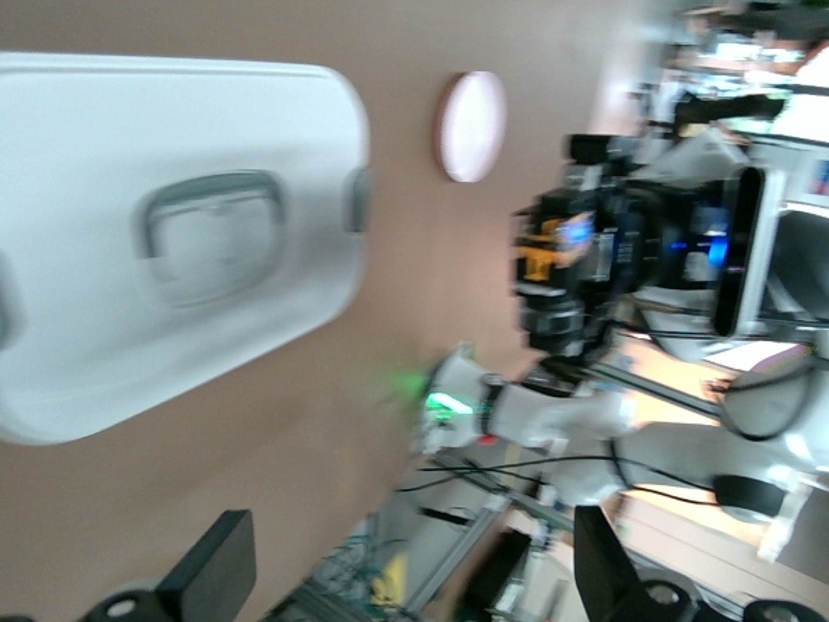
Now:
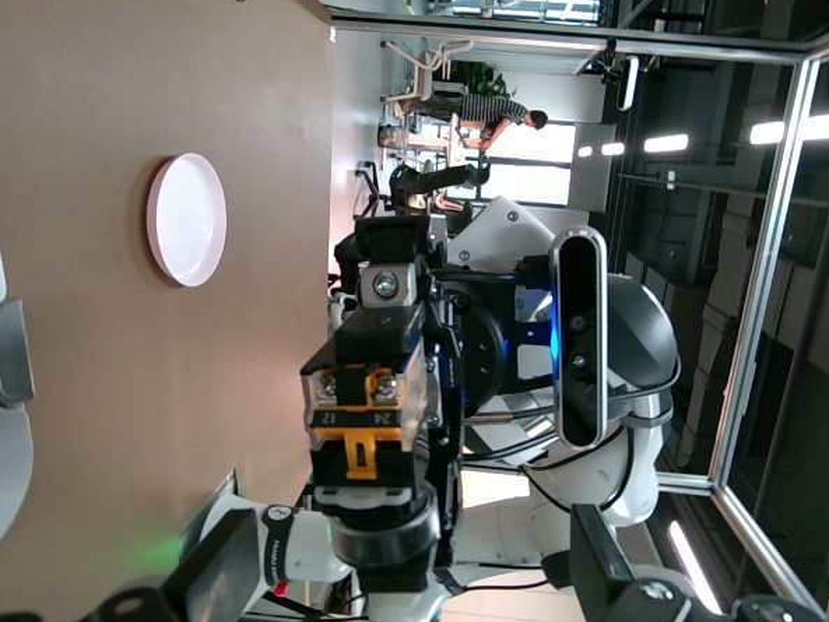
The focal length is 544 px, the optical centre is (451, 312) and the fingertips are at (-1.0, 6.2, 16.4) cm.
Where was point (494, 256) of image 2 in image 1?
[690, 177]
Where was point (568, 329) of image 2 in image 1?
[733, 242]
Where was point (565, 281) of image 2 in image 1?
[740, 204]
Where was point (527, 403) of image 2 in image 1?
[693, 302]
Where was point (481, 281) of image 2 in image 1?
[668, 193]
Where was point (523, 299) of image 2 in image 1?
[702, 216]
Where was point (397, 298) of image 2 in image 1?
[578, 185]
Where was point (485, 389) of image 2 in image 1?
[646, 273]
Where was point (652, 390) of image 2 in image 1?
out of view
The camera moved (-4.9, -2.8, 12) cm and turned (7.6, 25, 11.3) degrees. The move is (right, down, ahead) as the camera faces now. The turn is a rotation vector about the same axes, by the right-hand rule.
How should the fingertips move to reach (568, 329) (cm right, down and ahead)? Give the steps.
Match in image 1: (733, 242)
Lens distortion: small
With the camera's turn undone = (733, 242) rotated by (-7.6, -25, -11.3) degrees = (464, 293)
Disparity in x = 464 - 568 = -104 px
Pixels from centre = 464 - 451 = 13 px
Depth = (focal length * move right - pixels from centre * move ahead) / disparity = (544 * (-4.9) - 13 * 12) / (-104) = (-2665.6 - 156) / (-104) = -2821.6 / (-104) = 27.1 cm
Right of the camera = (x - centre x) * depth / focal length = (568 - 451) * 27.1 / 544 = 5.8 cm
Down from the camera = (y - centre y) * depth / focal length = (329 - 312) * 27.1 / 544 = 0.8 cm
From the fingertips = (right, down, depth) - fingertips = (5.8, 0.8, 27.1) - (-1.0, 6.2, 16.4) = (6.8, -5.4, 10.7) cm
If I closed now, would that point be between the fingertips? no
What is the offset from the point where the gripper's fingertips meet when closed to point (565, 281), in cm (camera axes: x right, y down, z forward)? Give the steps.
Match in image 1: (740, 204)
Lens distortion: small
With the camera's turn undone = (740, 204) rotated by (-7.6, -25, -11.3) degrees = (462, 260)
Disparity in x = 462 - 565 = -103 px
Pixels from centre = 462 - 451 = 11 px
Depth = (focal length * move right - pixels from centre * move ahead) / disparity = (544 * (-4.9) - 11 * 12) / (-103) = (-2665.6 - 132) / (-103) = -2797.6 / (-103) = 27.2 cm
Right of the camera = (x - centre x) * depth / focal length = (565 - 451) * 27.2 / 544 = 5.7 cm
Down from the camera = (y - centre y) * depth / focal length = (281 - 312) * 27.2 / 544 = -1.5 cm
From the fingertips = (right, down, depth) - fingertips = (5.7, -1.5, 27.2) - (-1.0, 6.2, 16.4) = (6.7, -7.7, 10.8) cm
If I closed now, would that point be between the fingertips? no
